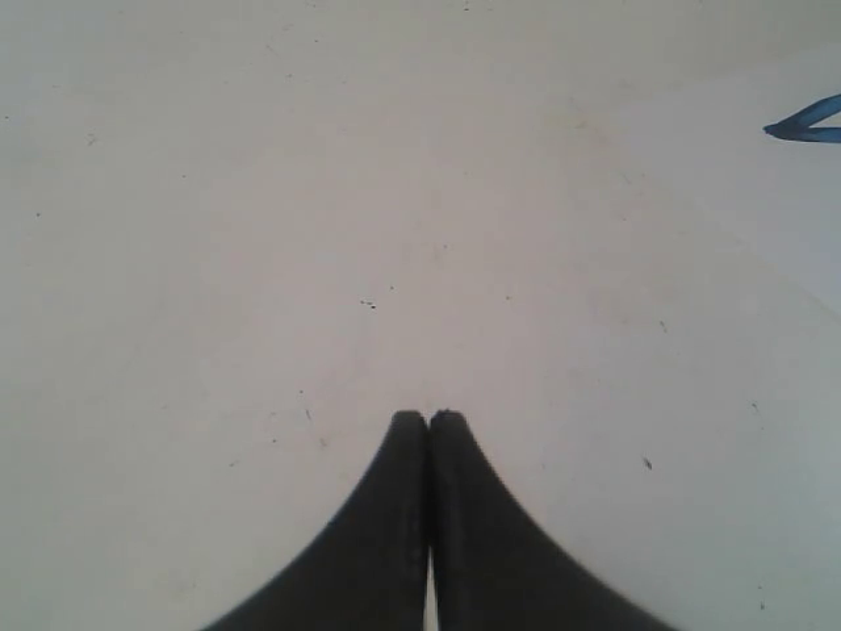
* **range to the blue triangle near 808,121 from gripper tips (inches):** 16.8
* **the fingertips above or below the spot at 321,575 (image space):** above
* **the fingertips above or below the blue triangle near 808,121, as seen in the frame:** below
